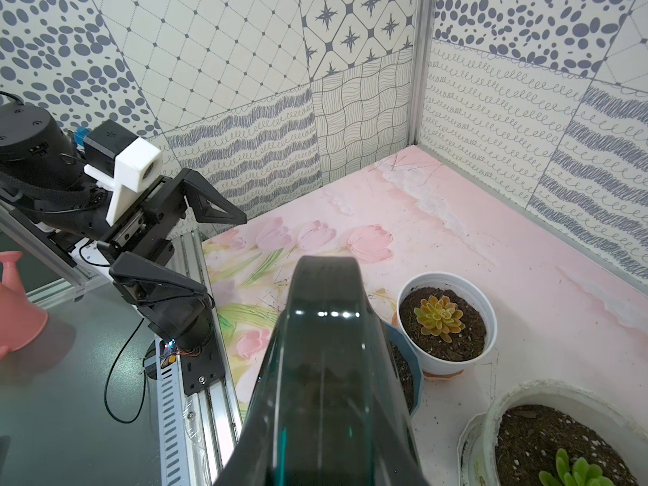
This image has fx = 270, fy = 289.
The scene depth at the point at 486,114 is 26.0 in.
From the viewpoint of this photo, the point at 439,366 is 14.8 in away.
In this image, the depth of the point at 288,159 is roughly 29.7 in.
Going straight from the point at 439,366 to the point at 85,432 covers 23.1 in.
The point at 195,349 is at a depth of 20.2 in.
